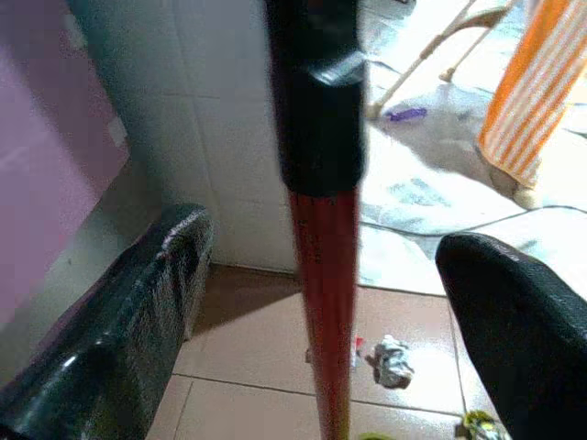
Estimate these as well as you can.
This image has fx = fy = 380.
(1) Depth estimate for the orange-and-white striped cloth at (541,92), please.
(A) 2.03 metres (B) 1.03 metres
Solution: (B) 1.03 metres
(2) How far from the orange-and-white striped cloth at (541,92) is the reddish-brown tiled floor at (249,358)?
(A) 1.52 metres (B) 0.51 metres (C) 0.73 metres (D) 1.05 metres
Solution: (D) 1.05 metres
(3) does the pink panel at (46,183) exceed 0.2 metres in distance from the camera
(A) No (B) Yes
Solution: (B) Yes
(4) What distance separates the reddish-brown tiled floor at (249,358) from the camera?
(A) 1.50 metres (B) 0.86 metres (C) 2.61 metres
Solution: (B) 0.86 metres
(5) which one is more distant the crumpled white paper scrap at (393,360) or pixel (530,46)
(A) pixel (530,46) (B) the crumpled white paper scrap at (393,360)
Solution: (A) pixel (530,46)
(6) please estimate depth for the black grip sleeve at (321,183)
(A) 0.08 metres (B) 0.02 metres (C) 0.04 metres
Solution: (A) 0.08 metres
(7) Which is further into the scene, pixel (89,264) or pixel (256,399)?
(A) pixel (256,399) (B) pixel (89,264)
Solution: (A) pixel (256,399)
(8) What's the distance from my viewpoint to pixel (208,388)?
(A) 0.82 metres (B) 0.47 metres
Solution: (A) 0.82 metres
